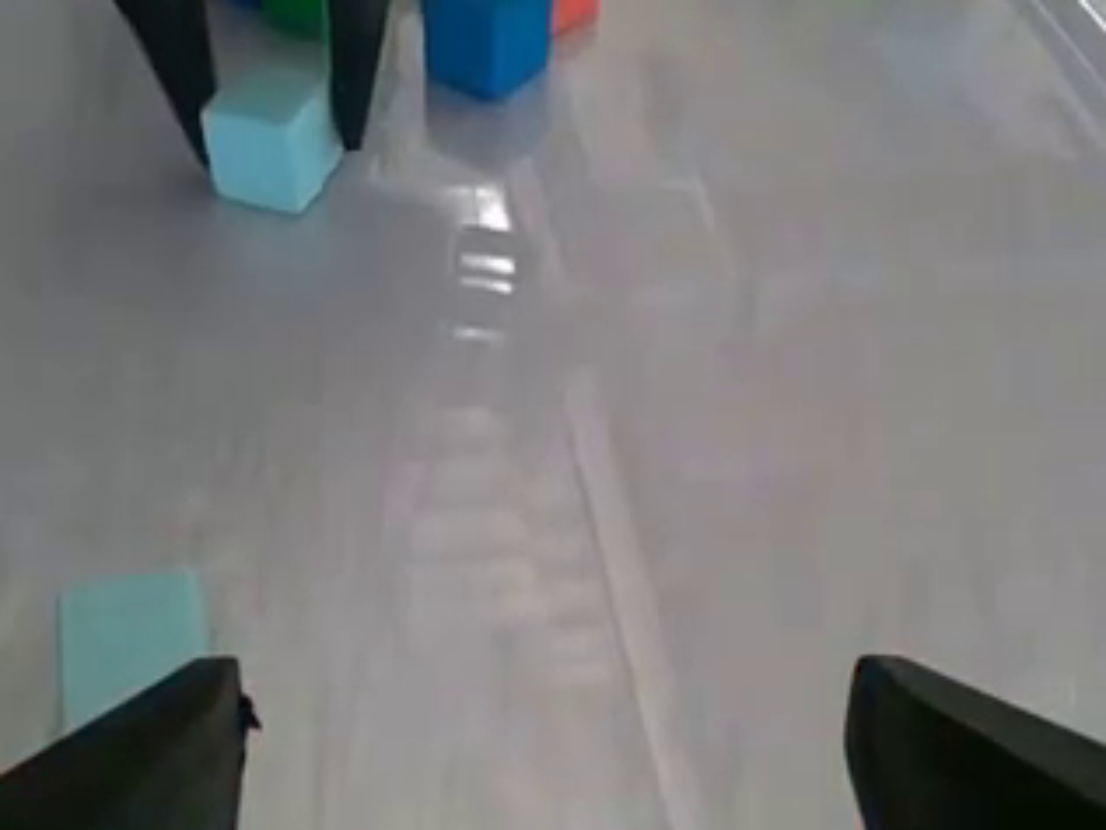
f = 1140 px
The pale teal block at x=267, y=117 is at a depth of 0.318 m.
A gripper closing on the pale teal block at x=267, y=117 needs an opening of about 0.037 m.
